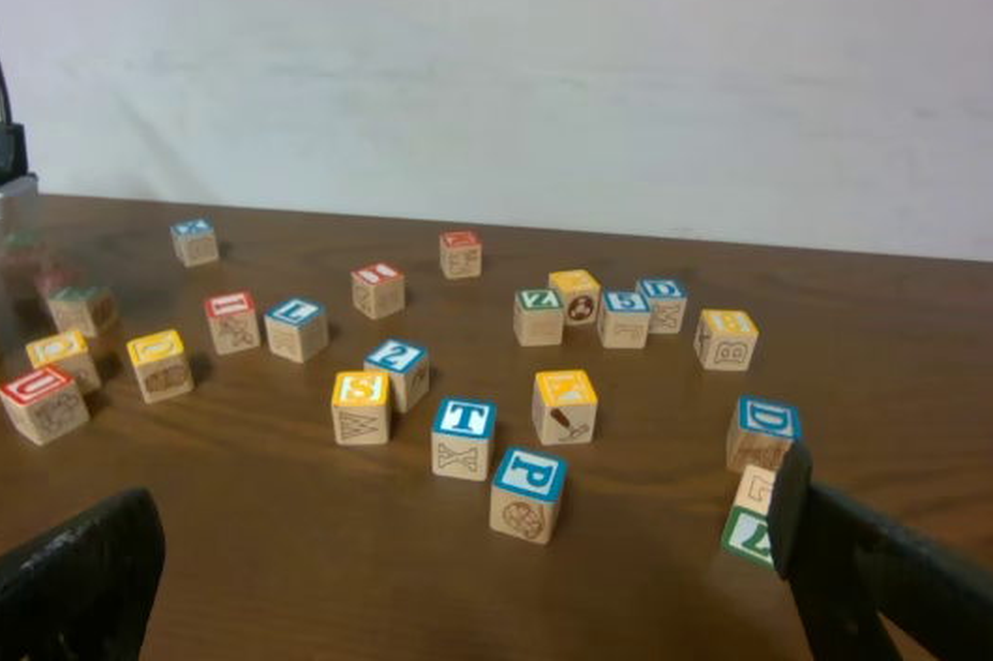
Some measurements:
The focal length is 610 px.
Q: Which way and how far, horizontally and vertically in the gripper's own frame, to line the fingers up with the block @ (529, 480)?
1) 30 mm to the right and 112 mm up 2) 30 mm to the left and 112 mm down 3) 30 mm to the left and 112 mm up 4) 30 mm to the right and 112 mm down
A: 4
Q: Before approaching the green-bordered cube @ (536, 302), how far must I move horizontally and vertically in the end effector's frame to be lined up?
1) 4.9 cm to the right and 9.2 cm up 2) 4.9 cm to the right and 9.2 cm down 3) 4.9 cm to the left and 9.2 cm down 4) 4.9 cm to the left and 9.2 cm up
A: 2
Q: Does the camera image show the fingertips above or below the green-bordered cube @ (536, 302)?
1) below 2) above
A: 1
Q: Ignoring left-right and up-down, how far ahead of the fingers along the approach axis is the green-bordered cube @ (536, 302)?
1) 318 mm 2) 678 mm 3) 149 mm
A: 1
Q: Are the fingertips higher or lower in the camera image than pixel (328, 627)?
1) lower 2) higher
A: 2
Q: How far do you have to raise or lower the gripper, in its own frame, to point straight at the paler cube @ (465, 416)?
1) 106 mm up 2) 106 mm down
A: 2
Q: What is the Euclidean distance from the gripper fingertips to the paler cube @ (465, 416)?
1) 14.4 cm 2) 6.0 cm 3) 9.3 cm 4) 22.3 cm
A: 4
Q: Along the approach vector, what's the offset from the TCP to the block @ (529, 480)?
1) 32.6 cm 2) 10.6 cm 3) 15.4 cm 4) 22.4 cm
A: 3
